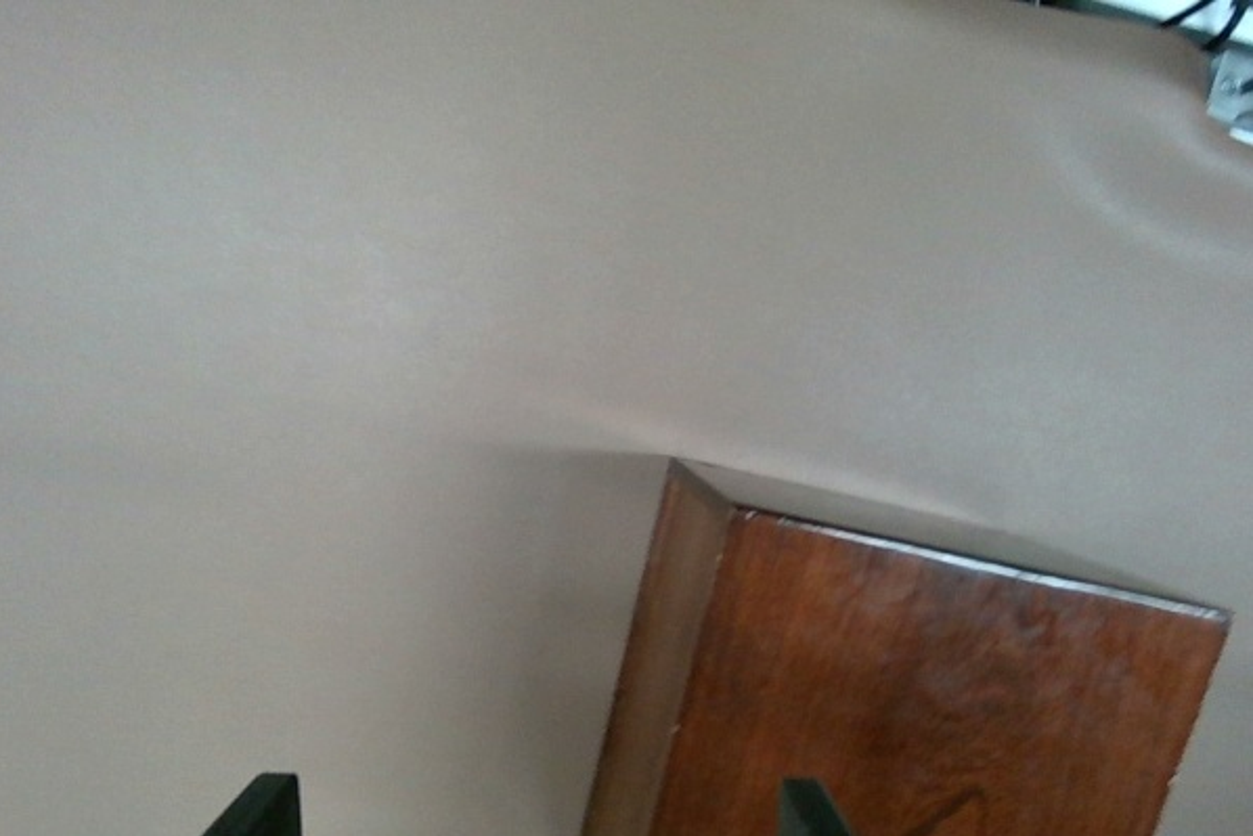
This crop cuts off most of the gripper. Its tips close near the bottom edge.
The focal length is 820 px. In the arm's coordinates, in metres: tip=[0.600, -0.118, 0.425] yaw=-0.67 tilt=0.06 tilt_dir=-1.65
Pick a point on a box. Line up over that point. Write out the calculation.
Box: pixel (918, 778)
Spot straight below the gripper: (556, 518)
Error right in the image: about 0.181 m
Error up in the image: about -0.106 m
Image right, in the arm's axes = (cos(yaw), sin(yaw)) = (cos(-0.67), sin(-0.67)) = (0.784, -0.621)
Image up, in the arm's axes = (-sin(yaw), cos(yaw)) = (0.621, 0.784)
Move = error right * image right + error up * image up = 0.181 * (0.784, -0.621) + (-0.106) * (0.621, 0.784) = (0.076, -0.196) m
Goal = tip + move = (0.600, -0.118) + (0.076, -0.196) = (0.676, -0.314) m
Length of the move = sqrt(0.076^2 + (-0.196)^2) = 0.210 m
Lined up to begin with (within 0.02 m)? 0.210 >= 0.02, so no
